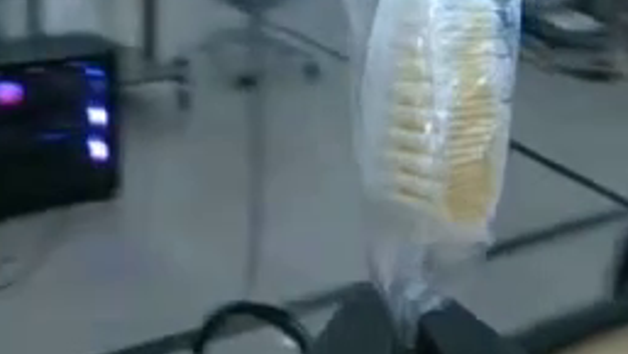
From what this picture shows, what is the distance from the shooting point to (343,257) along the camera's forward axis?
2.29m

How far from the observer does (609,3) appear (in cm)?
432.5

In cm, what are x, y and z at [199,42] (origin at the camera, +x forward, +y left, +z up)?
(392.0, 56.2, 66.1)

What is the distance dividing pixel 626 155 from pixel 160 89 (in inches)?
78.07

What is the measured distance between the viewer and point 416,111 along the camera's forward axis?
0.10 metres

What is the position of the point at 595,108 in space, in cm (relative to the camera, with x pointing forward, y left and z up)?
(369.6, -132.2, 32.1)

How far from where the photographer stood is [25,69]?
2.24 m

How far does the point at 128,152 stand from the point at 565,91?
7.224 ft

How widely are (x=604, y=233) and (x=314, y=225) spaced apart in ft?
3.12

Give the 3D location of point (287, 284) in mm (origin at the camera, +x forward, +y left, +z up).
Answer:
(2137, 71, -290)

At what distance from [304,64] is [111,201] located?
167.3cm

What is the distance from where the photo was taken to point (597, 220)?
8.694 ft

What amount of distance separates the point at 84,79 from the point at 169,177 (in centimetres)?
48.3

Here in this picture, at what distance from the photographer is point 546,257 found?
2.39 metres

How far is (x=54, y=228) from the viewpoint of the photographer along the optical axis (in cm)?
231.7

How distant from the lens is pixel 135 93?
3376mm

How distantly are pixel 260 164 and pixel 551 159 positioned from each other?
1153 millimetres

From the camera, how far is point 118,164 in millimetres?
2512
